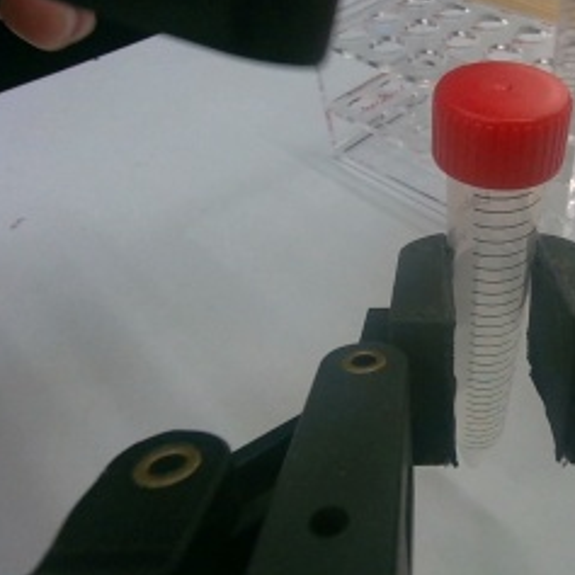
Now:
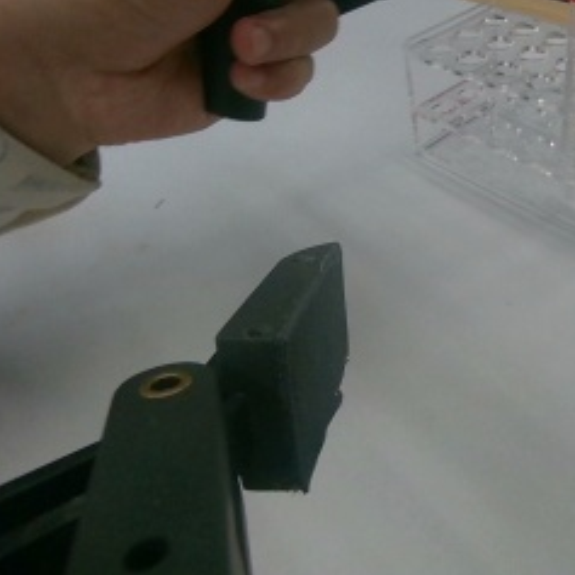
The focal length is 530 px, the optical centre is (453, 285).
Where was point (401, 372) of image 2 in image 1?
hidden
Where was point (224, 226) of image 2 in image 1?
[97, 251]
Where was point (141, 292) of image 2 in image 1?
out of view
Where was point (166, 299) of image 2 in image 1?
[12, 350]
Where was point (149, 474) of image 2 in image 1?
on the gripper
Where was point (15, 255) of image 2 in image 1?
out of view
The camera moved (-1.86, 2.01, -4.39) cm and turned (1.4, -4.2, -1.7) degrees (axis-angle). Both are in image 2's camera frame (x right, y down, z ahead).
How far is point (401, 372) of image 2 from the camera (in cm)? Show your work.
In image 1: hidden, so can't triangulate
Depth by eye ≈ 23.8 cm
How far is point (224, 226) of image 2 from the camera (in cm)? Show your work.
In image 1: (97, 251)
Lens distortion: small
Corrected for the turn = (97, 251) rotated by (-1.4, 4.2, 1.7) degrees = (152, 256)
Shift in x = 152 - 224 = -72 px
Pixels from centre = 152 - 453 = -301 px
Depth = (focal length · move right - pixels from centre · move ahead) / shift = (530 · (-1.86) - (-301) · (-4.39)) / (-72) = (-985.8 - 1321.39) / (-72) = -2307.19 / (-72) = 32.0 cm
